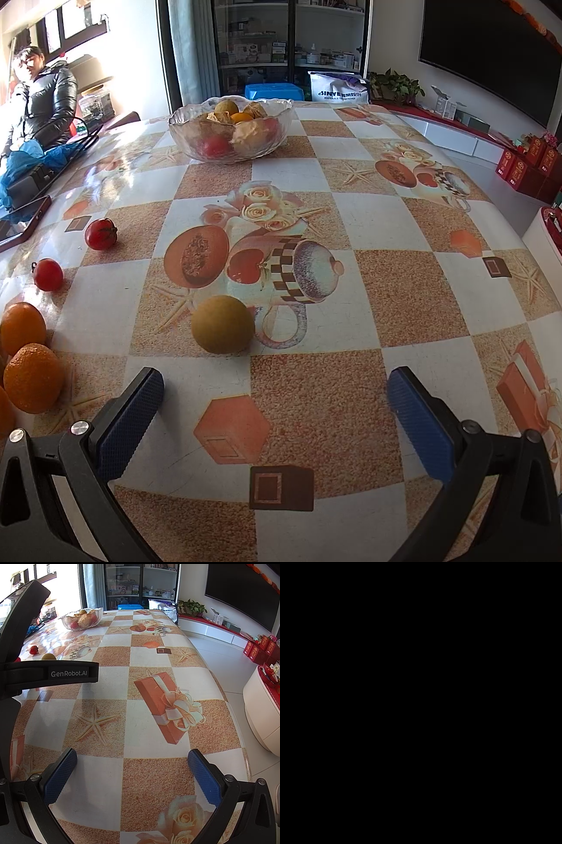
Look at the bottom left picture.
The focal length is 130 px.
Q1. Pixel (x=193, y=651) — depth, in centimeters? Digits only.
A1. 22.4

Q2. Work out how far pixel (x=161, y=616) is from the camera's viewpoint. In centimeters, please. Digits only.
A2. 37.9

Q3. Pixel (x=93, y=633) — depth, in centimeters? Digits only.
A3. 27.8

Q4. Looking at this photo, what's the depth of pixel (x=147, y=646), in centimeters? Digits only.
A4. 23.1

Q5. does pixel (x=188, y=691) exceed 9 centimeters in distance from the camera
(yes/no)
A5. Yes.

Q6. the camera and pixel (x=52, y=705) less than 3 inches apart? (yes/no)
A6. No.

